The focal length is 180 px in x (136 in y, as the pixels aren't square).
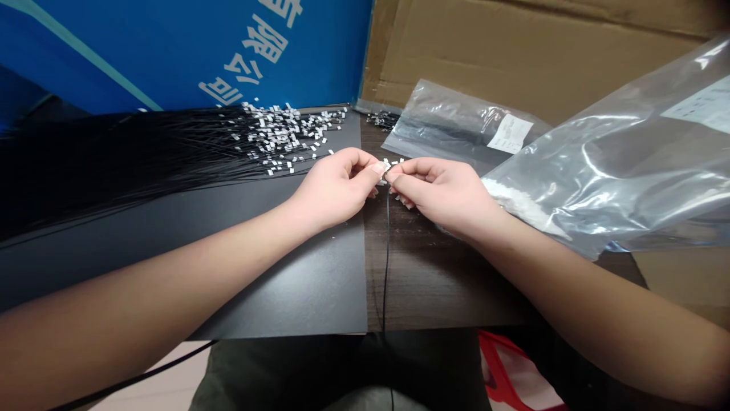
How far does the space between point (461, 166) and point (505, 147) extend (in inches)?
7.49

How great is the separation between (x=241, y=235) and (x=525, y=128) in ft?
1.43

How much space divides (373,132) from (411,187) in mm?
220

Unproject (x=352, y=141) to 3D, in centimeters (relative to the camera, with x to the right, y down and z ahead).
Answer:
(-1.0, -15.0, 31.7)

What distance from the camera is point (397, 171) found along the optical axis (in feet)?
0.70

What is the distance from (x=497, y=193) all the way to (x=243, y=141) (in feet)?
1.24

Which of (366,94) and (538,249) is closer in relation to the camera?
(538,249)

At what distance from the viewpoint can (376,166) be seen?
0.20m

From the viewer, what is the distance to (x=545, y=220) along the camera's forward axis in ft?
0.81

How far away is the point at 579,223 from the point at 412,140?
0.27 metres

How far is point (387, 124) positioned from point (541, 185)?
0.28 metres

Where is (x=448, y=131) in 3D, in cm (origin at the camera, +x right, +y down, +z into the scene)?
(14.9, -16.4, 29.8)

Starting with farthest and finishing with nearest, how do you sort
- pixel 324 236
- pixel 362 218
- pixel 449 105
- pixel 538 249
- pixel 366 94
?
pixel 366 94 > pixel 449 105 > pixel 362 218 > pixel 324 236 > pixel 538 249

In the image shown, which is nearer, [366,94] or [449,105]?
[449,105]

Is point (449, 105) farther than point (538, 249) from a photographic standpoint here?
Yes

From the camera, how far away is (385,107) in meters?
0.33

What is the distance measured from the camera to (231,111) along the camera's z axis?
0.26 meters

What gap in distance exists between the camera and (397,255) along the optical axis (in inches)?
8.63

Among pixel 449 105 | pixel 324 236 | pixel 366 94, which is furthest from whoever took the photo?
pixel 366 94

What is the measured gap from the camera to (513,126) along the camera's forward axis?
28.7 centimetres

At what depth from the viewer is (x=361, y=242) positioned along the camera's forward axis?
22.5cm

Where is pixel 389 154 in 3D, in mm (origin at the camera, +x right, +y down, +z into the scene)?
(52, -117, 308)

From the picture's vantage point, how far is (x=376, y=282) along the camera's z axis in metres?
0.20
